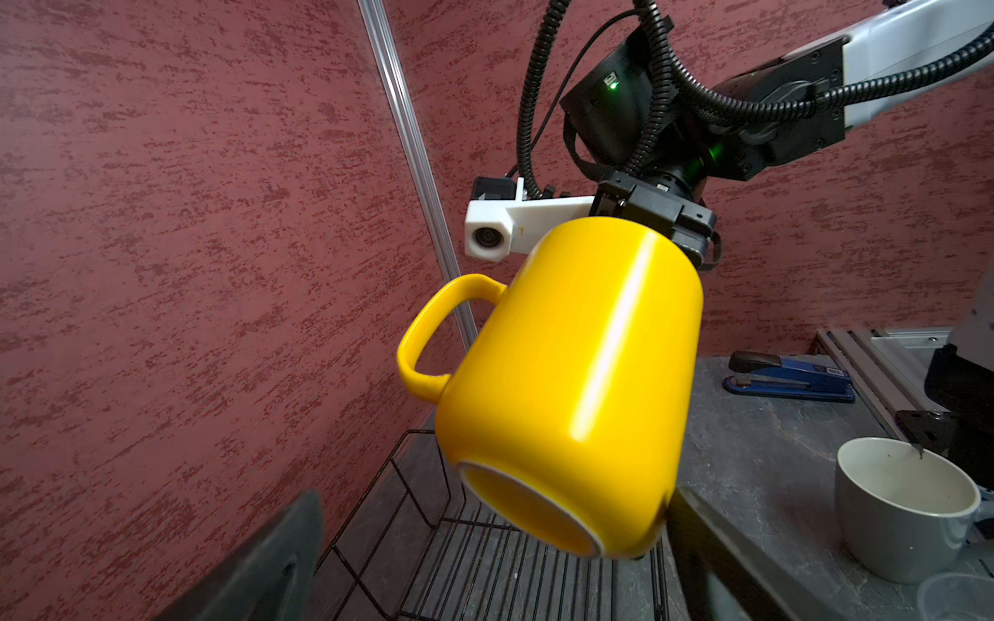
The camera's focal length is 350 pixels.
What's the remaining forward stroke to the yellow mug near 564,399?
Answer:
Looks like 1.1 cm.
I'm trying to aim at the yellow mug near 564,399 — tell me the sideways and up/down shift.
Answer:
Shift 1.9 cm to the right and 2.5 cm up.
